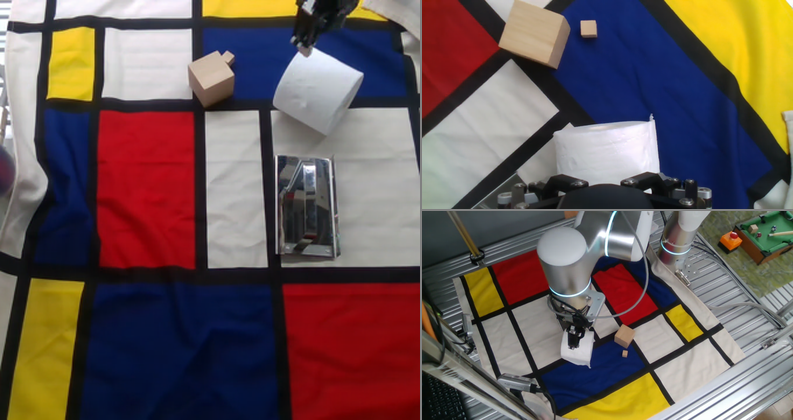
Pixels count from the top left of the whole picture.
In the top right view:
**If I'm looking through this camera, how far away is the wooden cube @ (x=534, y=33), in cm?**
30.4 centimetres

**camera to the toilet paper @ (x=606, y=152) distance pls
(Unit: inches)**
8.4 inches

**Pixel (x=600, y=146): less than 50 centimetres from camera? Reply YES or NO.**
YES

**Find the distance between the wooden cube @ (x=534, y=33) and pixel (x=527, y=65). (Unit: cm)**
6.9 centimetres

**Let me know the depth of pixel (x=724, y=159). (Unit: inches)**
14.2 inches

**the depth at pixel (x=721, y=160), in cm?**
36.0 centimetres

